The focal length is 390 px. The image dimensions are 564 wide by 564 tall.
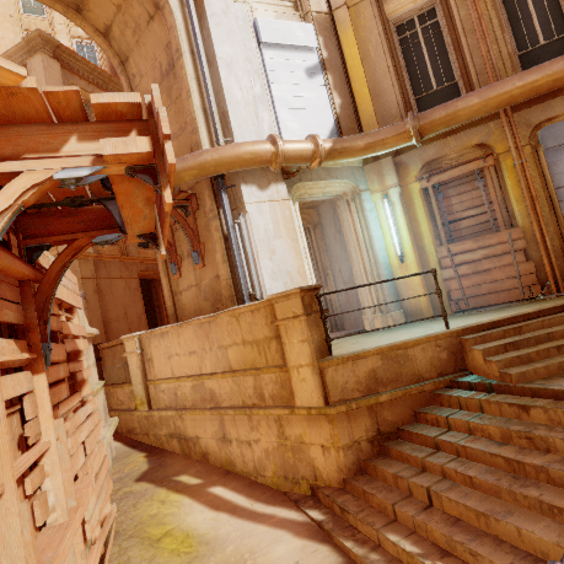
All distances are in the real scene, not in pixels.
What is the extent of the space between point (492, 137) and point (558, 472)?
22.9ft

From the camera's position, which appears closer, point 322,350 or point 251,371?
point 322,350

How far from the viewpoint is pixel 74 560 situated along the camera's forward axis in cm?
354

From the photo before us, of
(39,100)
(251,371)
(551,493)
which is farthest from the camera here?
(251,371)

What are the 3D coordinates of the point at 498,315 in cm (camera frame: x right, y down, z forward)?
(379, 58, 686)

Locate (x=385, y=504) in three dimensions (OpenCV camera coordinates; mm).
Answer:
(1311, 2814, 5029)

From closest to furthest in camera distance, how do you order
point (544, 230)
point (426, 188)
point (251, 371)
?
1. point (251, 371)
2. point (544, 230)
3. point (426, 188)

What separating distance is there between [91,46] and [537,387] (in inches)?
1058

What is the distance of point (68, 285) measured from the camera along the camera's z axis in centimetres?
616

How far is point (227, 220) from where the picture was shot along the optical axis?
7728mm

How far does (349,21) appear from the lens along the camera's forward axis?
31.2ft

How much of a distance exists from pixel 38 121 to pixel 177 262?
22.2 feet

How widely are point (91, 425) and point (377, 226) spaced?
699cm

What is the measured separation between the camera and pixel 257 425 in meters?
7.08

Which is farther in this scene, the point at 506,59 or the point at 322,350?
the point at 506,59

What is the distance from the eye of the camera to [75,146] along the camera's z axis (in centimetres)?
260

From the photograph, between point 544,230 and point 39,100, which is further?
point 544,230

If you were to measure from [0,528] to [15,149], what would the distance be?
7.75 feet

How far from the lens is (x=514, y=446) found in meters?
4.49

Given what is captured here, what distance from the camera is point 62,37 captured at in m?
21.2

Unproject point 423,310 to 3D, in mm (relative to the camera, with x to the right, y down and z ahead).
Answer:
(3192, 633, 8856)

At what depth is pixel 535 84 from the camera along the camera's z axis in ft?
23.2

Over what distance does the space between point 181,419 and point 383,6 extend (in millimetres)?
10845
